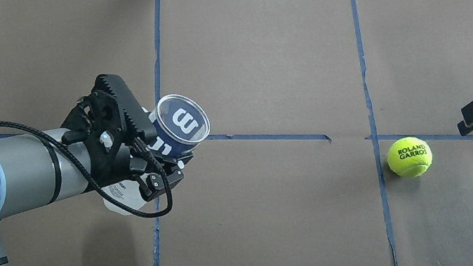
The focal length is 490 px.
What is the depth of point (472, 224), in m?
0.844
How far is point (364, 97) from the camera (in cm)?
93.2
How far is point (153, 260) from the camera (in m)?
0.817
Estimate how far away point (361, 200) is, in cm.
85.7
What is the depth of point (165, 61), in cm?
95.4
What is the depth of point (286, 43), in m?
0.972
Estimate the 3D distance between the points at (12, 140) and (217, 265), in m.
0.448
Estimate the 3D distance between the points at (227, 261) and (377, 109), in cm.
41.6
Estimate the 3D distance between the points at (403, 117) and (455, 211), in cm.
19.3
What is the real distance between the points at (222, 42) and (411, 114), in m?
0.385
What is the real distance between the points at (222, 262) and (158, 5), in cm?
54.2
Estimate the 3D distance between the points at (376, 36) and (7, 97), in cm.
73.2
